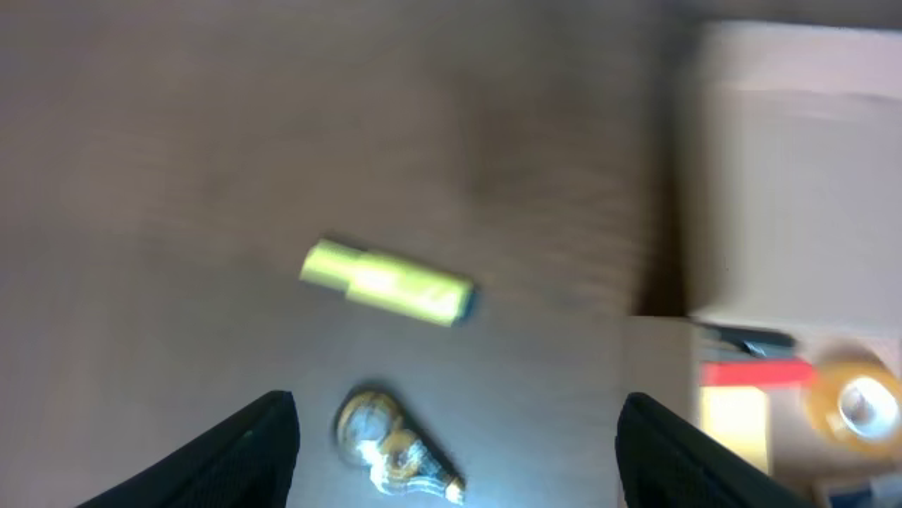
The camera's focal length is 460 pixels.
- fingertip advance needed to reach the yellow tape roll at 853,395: 156 millimeters
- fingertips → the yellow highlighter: 224 millimeters
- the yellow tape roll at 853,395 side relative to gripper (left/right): right
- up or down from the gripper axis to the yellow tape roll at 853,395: down
